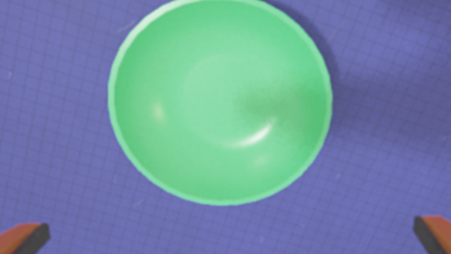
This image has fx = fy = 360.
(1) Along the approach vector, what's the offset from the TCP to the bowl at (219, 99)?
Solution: roughly 13.8 centimetres
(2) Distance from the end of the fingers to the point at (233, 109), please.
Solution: roughly 13.9 centimetres
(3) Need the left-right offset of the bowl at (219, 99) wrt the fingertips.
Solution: left: 2.1 centimetres
